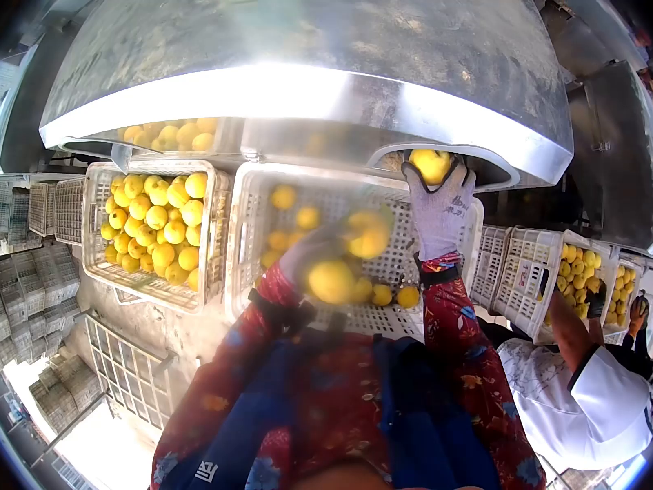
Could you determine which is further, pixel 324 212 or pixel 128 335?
pixel 128 335

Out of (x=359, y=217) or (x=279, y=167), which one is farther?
(x=279, y=167)

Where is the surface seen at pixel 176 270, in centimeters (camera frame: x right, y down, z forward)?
(-42.7, 7.3, 62.0)

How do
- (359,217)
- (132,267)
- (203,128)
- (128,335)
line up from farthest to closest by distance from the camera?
1. (128,335)
2. (132,267)
3. (203,128)
4. (359,217)

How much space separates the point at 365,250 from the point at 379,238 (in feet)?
0.087

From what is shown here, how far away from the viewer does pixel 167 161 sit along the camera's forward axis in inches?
18.84

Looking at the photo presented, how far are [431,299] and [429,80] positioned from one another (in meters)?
0.290

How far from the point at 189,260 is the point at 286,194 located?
13.46 inches

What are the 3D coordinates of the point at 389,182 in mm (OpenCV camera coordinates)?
(123, -122, 471)

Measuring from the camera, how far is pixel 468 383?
25.3 cm

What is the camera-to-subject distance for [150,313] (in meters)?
1.726

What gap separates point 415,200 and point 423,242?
6.1cm

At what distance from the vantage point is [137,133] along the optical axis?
1.762 ft

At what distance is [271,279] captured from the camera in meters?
0.369

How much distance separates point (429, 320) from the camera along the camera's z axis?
1.148 ft

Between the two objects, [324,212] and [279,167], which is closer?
[279,167]

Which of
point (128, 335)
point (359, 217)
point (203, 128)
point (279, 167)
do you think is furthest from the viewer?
point (128, 335)

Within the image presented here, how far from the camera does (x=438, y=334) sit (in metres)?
0.328

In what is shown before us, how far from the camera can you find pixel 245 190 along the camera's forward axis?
1.701 feet

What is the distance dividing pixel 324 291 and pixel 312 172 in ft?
0.839

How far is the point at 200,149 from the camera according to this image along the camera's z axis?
0.532m

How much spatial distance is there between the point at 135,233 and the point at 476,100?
806 millimetres

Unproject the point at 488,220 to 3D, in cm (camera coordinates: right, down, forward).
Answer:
(80.4, -12.3, 105.8)
